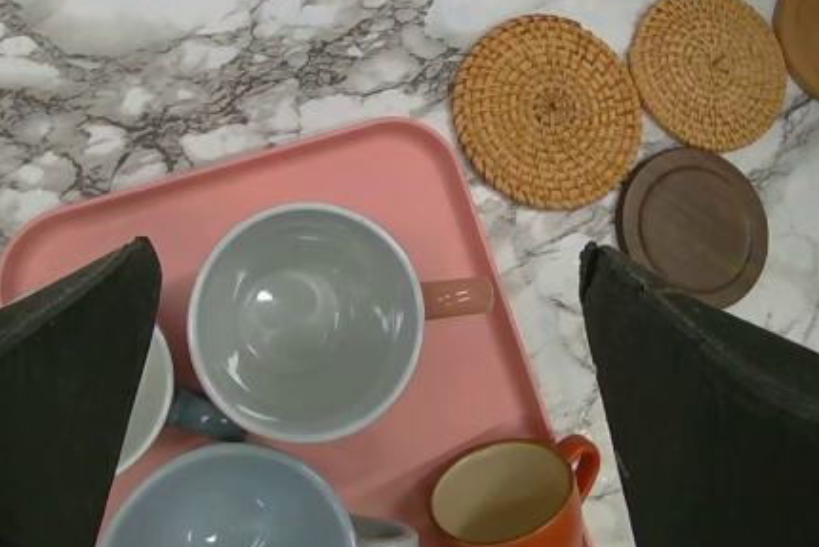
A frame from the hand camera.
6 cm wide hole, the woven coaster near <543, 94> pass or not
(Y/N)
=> N
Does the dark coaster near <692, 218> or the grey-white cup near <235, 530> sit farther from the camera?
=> The dark coaster lies farther out.
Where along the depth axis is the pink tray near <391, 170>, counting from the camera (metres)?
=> 0.377 m, roughly.
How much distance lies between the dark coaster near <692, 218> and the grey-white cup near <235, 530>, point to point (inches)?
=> The distance is about 10.8 in.
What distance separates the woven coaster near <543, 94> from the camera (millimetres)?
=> Maybe 401 mm.
